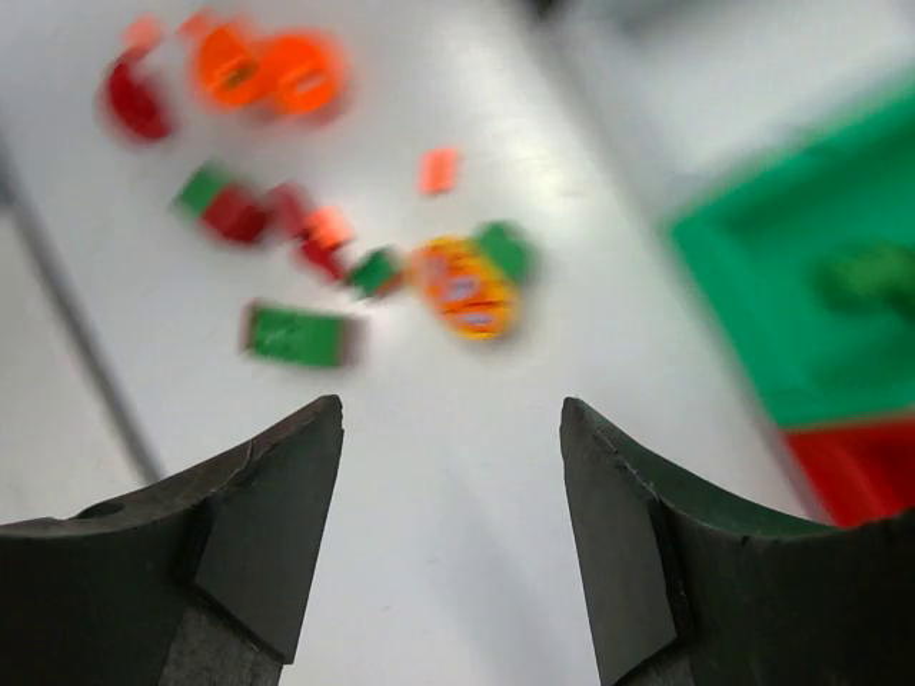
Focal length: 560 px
What is the length of the green brick seen at (283, 335) at its widest or tallest, whichever is longer?
A) 3 centimetres B) 6 centimetres
B
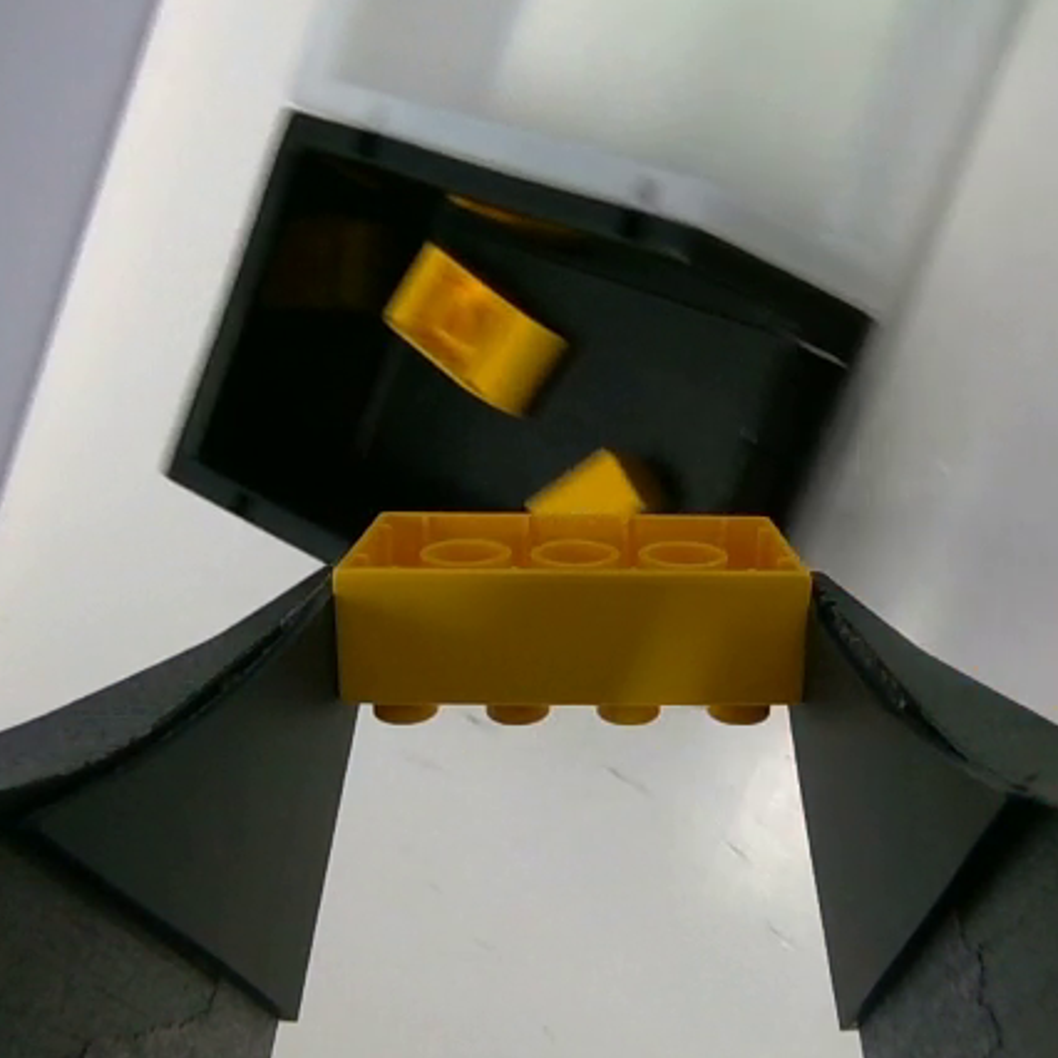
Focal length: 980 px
What is the length of the yellow brick seen at (480, 341) at its widest or tallest, whichever is longer?
A) 11 centimetres B) 2 centimetres C) 3 centimetres D) 6 centimetres
D
